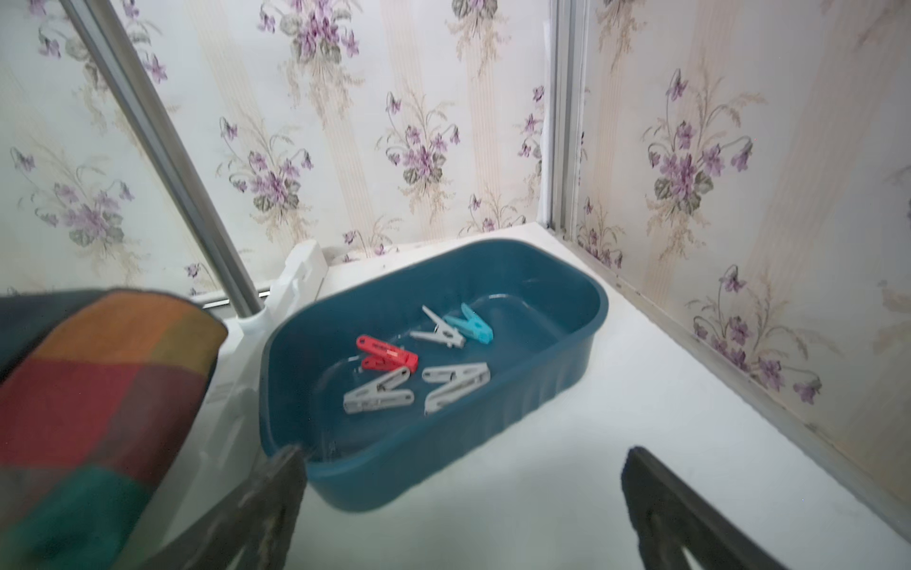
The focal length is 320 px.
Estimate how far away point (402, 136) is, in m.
0.48
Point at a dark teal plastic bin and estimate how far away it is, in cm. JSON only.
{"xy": [375, 454], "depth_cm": 16.0}
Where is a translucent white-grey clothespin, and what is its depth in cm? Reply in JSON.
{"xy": [444, 335], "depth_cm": 30.9}
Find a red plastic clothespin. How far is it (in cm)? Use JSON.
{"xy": [390, 355], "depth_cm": 28.4}
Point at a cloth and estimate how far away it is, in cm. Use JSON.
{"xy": [102, 394], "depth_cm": 11.9}
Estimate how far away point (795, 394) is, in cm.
26.3
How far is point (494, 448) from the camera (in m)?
0.22
